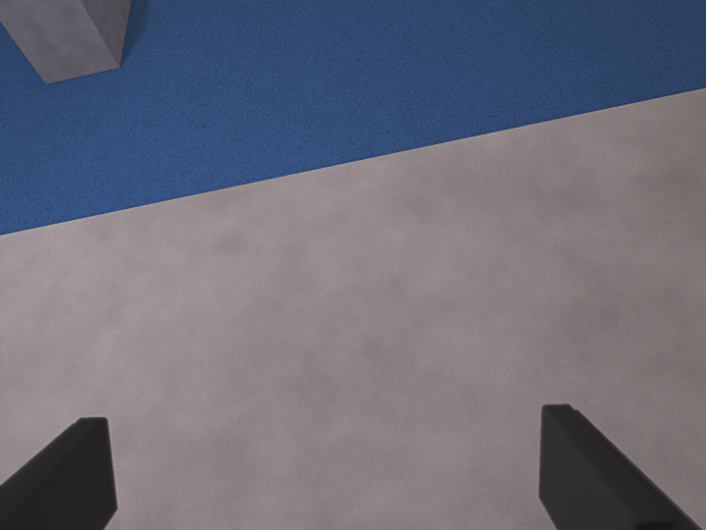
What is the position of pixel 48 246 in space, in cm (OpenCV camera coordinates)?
(-16.3, -1.0, 30.3)

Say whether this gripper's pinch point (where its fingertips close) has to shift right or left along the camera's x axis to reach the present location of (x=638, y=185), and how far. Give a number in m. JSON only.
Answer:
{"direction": "right", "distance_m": 0.140}

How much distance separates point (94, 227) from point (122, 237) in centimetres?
2.0

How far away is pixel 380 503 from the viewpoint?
0.205 meters

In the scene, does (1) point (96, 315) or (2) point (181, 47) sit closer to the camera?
(1) point (96, 315)

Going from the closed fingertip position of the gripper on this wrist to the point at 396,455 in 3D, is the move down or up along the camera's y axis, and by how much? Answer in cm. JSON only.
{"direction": "down", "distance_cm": 3.1}

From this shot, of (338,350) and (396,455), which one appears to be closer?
(396,455)

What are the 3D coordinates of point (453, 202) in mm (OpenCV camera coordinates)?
(49, -30, 277)

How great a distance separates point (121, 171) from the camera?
1.627m

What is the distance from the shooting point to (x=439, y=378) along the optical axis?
22.8 cm

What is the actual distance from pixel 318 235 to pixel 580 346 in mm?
129

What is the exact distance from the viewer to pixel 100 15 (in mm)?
1844

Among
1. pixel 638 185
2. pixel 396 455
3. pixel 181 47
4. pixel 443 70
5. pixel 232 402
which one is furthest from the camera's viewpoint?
pixel 181 47

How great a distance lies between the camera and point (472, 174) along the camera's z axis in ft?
0.935

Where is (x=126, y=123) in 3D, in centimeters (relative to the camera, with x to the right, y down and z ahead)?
(-70.1, -43.8, 174.7)

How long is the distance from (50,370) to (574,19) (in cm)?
181.8

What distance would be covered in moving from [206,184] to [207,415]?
4.535 ft

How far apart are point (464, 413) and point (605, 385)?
0.055m

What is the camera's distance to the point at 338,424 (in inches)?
8.81

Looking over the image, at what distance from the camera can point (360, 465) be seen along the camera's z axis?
214 millimetres

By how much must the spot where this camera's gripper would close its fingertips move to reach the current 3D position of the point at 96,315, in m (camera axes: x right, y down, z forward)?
(-0.118, -0.016, 0.153)

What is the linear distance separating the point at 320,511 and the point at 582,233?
164 millimetres

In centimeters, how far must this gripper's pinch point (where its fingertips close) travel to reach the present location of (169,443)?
13.5

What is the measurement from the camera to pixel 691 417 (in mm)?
205

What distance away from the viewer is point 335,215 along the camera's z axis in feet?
0.931

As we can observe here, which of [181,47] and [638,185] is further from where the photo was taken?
[181,47]

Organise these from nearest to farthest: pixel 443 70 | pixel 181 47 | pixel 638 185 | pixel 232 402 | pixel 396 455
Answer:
pixel 396 455 → pixel 232 402 → pixel 638 185 → pixel 443 70 → pixel 181 47
